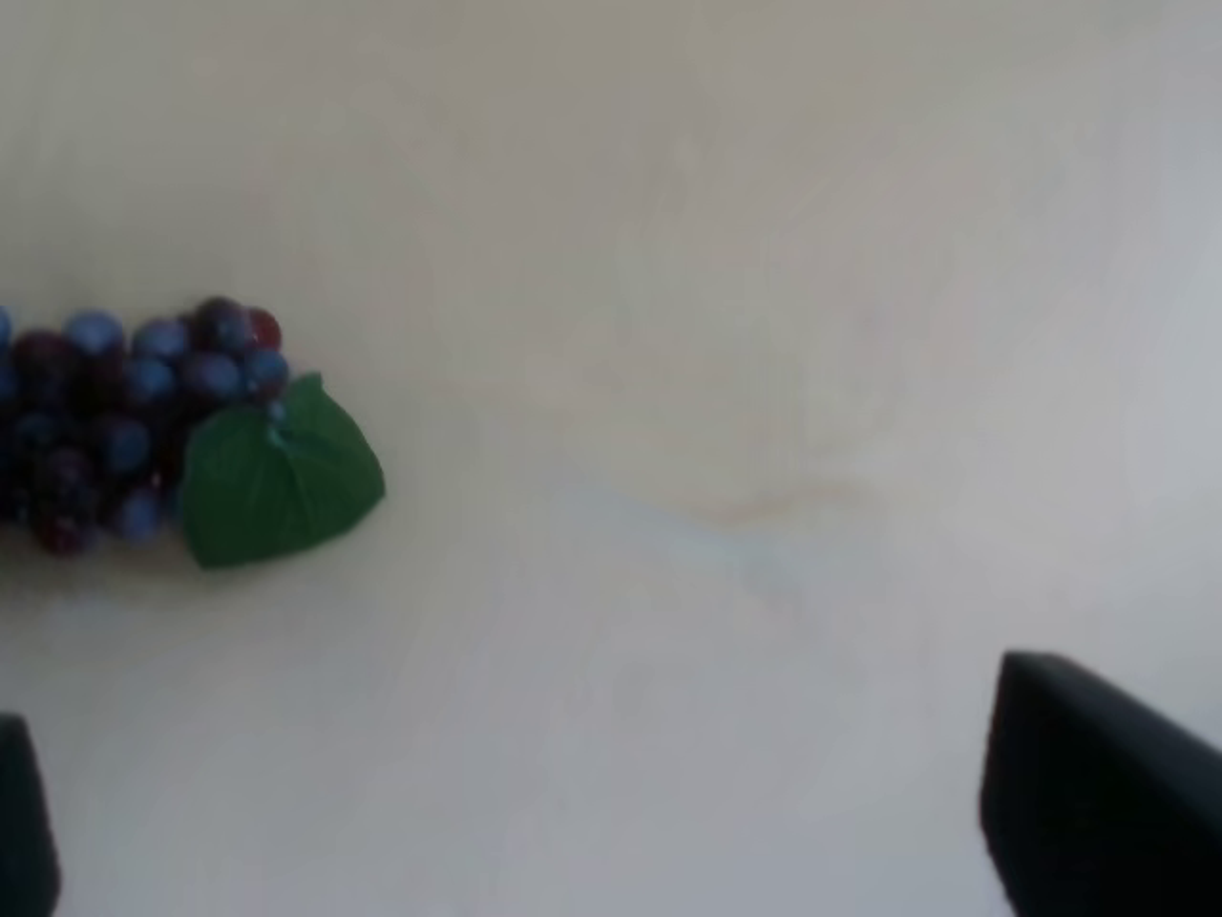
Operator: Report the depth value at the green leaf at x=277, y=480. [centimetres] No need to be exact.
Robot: 36 centimetres or so.
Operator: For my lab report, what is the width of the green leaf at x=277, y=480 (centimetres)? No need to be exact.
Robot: It measures about 6 centimetres.
